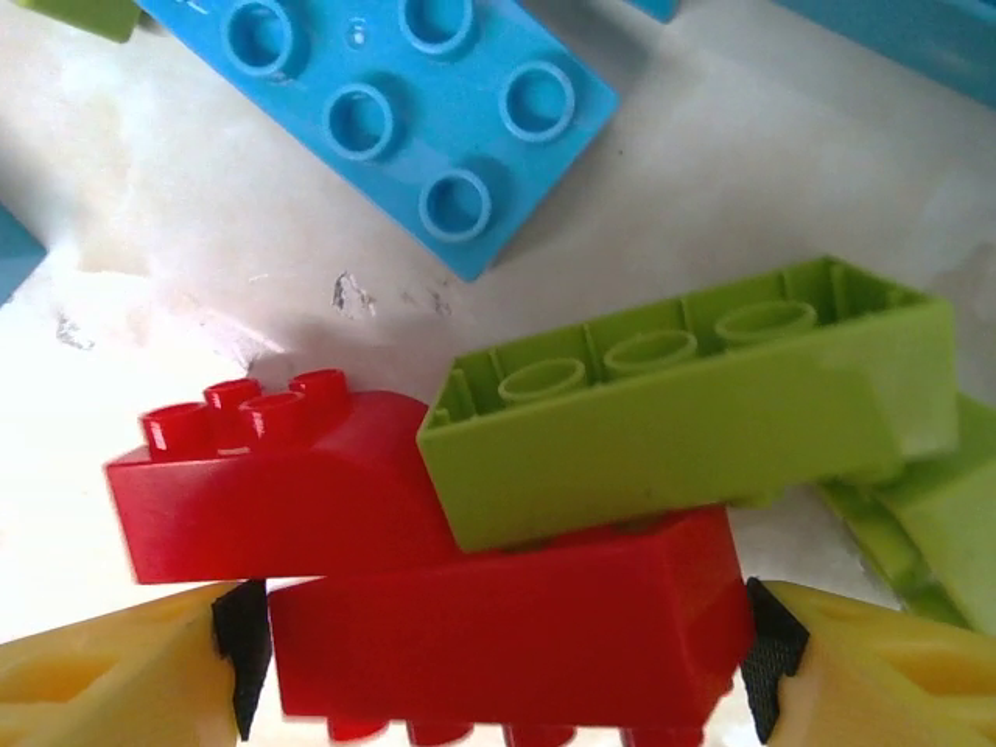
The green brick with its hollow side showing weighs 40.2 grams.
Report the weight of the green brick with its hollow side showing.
The green brick weighs 40.2 grams.
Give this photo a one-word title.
Bricks
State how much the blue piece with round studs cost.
The photo can't tell me how much the blue piece cost.
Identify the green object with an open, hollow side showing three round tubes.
It is a green toy building brick with its hollow underside showing.
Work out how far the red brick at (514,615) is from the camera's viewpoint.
Around 3 inches.
